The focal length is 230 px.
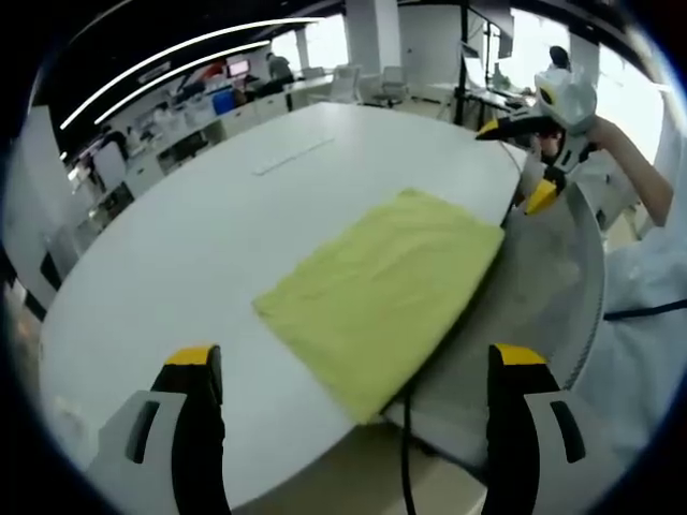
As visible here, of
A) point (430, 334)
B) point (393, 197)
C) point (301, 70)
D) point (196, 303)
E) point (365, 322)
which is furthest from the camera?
point (301, 70)

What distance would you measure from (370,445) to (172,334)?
335 mm

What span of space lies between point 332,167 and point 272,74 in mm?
5128

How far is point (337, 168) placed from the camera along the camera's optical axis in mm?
543

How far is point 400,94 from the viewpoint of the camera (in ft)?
9.85

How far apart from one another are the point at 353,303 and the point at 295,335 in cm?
8.4

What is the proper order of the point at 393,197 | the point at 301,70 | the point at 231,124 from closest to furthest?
1. the point at 393,197
2. the point at 231,124
3. the point at 301,70

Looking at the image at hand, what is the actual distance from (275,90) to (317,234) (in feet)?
8.88

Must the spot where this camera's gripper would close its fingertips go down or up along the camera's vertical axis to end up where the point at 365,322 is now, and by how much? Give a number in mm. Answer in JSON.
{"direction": "down", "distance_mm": 34}

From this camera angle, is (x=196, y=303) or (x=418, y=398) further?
(x=196, y=303)

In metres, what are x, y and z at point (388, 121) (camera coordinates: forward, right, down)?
(0.797, 0.142, -0.522)

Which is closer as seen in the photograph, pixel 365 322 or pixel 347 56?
pixel 365 322

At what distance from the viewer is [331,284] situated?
0.31 m

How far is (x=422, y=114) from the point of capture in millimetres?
3369

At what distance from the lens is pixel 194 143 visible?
2.34 meters

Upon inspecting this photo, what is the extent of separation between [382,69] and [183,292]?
4590 millimetres

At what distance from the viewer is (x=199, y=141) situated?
2.40 m

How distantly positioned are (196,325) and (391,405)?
0.30 meters

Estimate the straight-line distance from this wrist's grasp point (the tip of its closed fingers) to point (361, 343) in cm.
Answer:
13.5

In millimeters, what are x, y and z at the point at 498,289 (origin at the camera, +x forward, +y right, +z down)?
(280, 212, 54)

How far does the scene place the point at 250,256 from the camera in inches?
14.38

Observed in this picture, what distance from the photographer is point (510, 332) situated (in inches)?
9.16

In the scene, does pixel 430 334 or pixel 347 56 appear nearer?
pixel 430 334

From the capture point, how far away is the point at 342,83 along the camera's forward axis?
85.60 inches

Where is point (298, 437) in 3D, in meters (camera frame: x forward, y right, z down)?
(0.180, -0.058, 0.200)

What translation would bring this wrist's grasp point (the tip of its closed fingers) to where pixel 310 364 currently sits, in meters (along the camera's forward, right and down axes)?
(0.112, -0.045, 0.078)

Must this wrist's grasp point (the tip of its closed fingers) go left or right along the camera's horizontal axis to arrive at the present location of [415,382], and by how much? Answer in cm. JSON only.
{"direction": "right", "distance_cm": 7.2}
